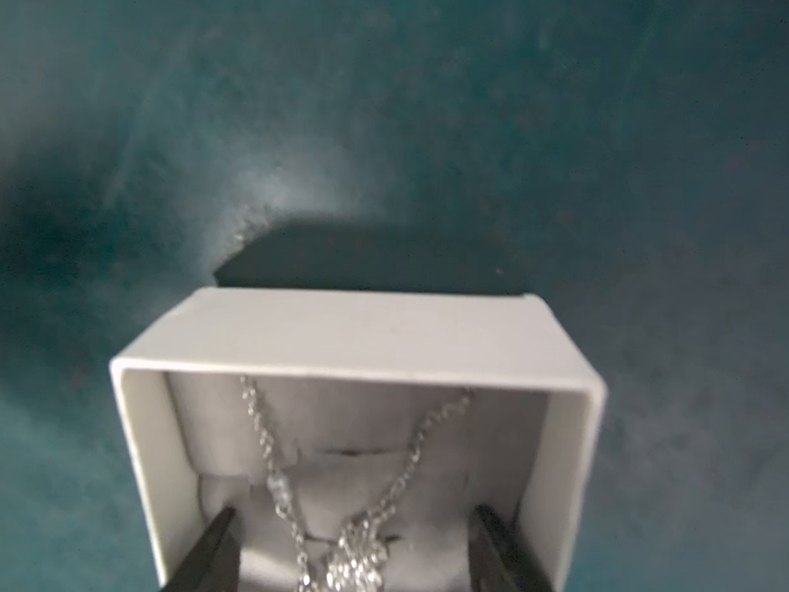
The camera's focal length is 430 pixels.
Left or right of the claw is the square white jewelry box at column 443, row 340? Right
